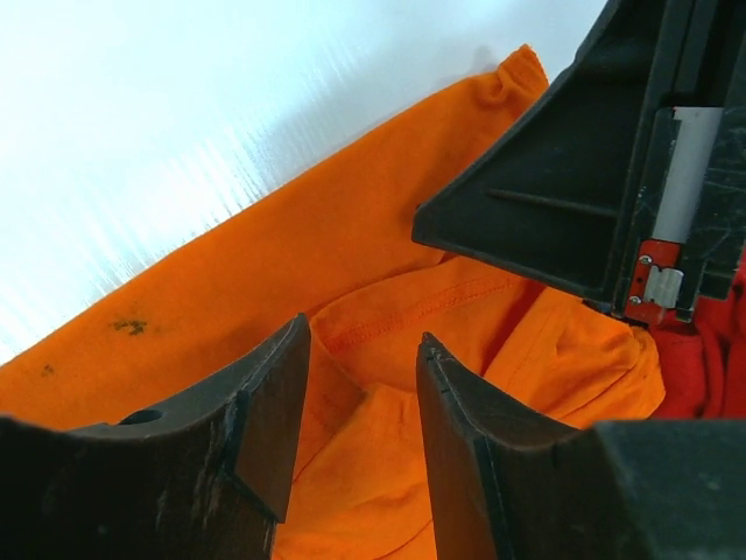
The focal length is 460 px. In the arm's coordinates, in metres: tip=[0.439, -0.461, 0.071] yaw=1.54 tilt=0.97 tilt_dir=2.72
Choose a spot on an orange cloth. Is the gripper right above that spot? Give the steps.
Orange cloth: at (324, 250)
Going straight down, the gripper lands at: (322, 334)
Gap right in the picture: about 0.004 m
Gap up in the picture: about 0.033 m
Picture right, in the arm's axes = (cos(yaw), sin(yaw)) = (cos(1.54), sin(1.54)) = (0.031, 1.000)
Picture up, in the arm's axes = (-sin(yaw), cos(yaw)) = (-1.000, 0.031)
Move = gap right * picture right + gap up * picture up = 0.004 * (0.031, 1.000) + 0.033 * (-1.000, 0.031) = (-0.033, 0.005) m
Goal = tip + move = (0.439, -0.461) + (-0.033, 0.005) = (0.406, -0.456) m
Distance to move = sqrt((-0.033)^2 + 0.005^2) = 0.033 m
Lined up (within 0.02 m)? 0.033 >= 0.02, so no
